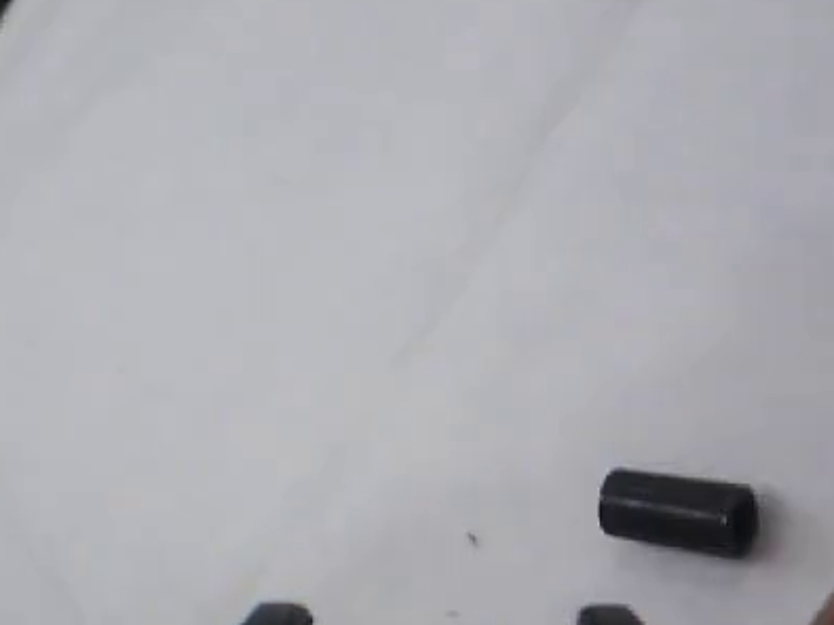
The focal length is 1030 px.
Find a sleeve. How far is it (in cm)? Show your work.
Position in the image: (676, 514)
Endpoints: (598, 503), (759, 524)
Apparent size = sqrt((759 - 598)^2 + (524 - 503)^2) = 162 px
Actual size: about 3.8 cm
Distance = focal length * actual size / apparent size = 1030 * 3.8 / 162 = 24.2 cm
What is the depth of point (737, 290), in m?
0.26
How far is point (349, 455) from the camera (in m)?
0.32
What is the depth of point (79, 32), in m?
0.49
